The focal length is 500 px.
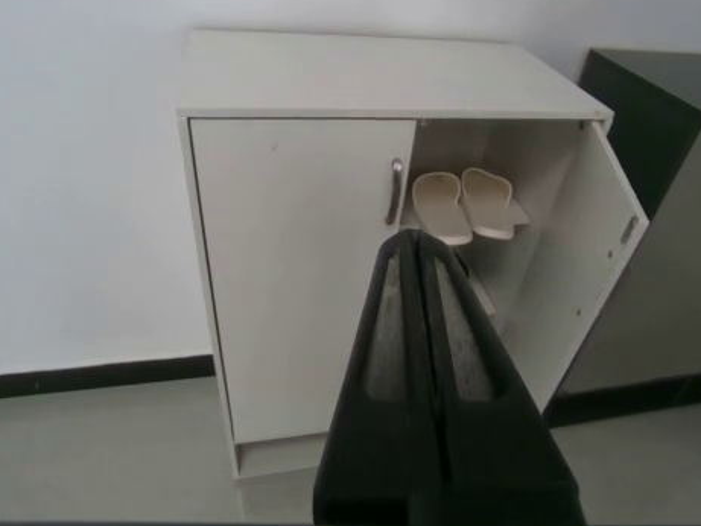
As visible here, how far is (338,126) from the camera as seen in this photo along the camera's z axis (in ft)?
1.59

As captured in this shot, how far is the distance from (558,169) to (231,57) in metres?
0.42

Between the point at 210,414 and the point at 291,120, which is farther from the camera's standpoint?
the point at 210,414

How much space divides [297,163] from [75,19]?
14.41 inches

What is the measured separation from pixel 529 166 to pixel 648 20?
1.035 feet

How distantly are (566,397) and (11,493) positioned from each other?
3.289ft

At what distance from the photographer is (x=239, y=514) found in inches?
33.27

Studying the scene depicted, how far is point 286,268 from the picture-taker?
22.85 inches

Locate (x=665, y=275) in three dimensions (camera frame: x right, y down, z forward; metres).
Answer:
(0.489, 0.020, 0.748)

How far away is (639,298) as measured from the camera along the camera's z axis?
77.1 cm

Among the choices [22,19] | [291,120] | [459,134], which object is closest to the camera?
[291,120]

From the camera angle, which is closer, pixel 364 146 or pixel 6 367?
pixel 364 146

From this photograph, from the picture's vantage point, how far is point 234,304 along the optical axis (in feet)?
1.96

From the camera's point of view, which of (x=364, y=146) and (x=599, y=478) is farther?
(x=599, y=478)

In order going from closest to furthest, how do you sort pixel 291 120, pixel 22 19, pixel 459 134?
pixel 291 120, pixel 22 19, pixel 459 134

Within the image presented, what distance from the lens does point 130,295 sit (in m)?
0.90

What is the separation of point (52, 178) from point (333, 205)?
0.46m

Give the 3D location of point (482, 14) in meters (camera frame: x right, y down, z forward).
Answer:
(0.188, -0.354, 0.701)

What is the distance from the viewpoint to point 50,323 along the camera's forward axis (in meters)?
0.90

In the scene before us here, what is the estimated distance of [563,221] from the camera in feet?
2.09

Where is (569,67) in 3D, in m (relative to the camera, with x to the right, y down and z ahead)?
(0.347, -0.310, 0.775)

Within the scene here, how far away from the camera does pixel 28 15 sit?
0.61 m

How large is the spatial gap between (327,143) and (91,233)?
0.50 meters
